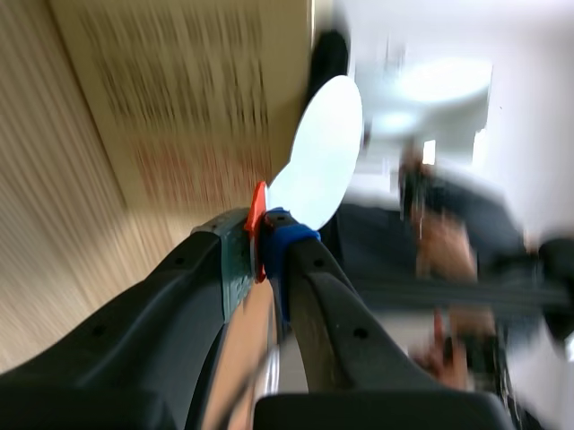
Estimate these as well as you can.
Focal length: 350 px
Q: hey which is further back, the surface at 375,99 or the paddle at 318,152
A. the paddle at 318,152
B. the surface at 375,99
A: B. the surface at 375,99
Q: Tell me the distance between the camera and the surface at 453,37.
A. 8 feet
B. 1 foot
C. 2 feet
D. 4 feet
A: A. 8 feet
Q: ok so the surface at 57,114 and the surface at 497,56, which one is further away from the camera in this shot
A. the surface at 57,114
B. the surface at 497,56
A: B. the surface at 497,56
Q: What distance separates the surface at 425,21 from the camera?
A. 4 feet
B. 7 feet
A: B. 7 feet
